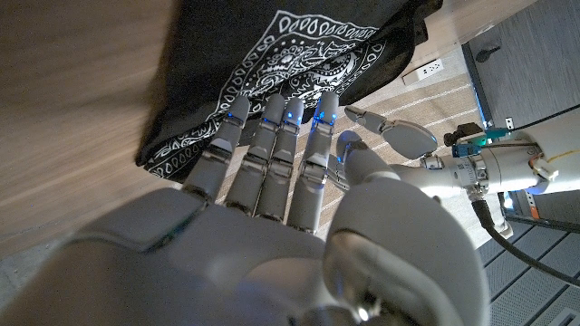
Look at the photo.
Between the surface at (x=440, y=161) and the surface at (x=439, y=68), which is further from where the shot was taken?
It's the surface at (x=439, y=68).

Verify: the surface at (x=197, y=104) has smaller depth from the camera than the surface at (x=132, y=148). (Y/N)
Y

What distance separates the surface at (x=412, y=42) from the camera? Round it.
About 19cm from the camera.

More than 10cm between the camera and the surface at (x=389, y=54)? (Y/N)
Y

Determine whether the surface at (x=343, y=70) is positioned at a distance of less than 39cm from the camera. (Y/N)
Y

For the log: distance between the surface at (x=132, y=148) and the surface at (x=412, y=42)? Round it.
Looks like 29cm.

